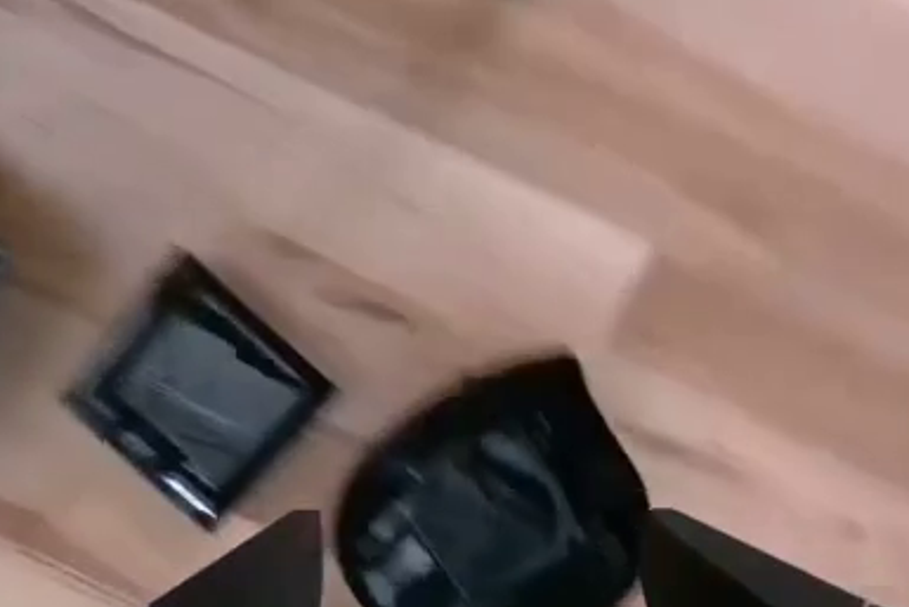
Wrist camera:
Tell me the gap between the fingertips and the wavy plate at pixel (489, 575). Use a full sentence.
Right now, the wavy plate at pixel (489, 575) is 12 cm from the gripper tips.
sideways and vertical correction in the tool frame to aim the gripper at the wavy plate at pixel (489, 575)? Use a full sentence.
The sideways and vertical offset from the gripper's axis to the wavy plate at pixel (489, 575) is 1 cm right and 7 cm down.
